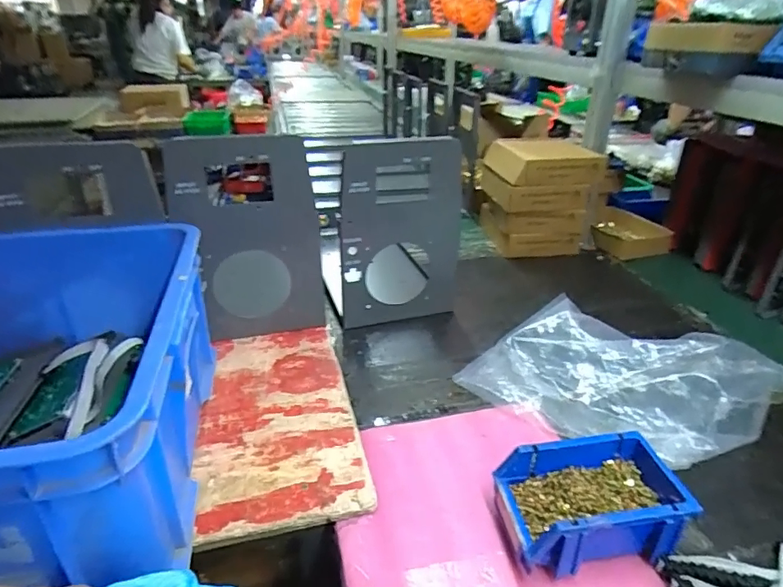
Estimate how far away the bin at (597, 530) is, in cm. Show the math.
Opposite edges: (496, 506), (702, 506)
Actual size ≈ 20.0 cm
Size in the image = 702 − 496 = 206 px
Focal length ≈ 500 px
Depth = focal length × actual size / size in the image = 500 × 20.0 / 206 = 48.5 cm
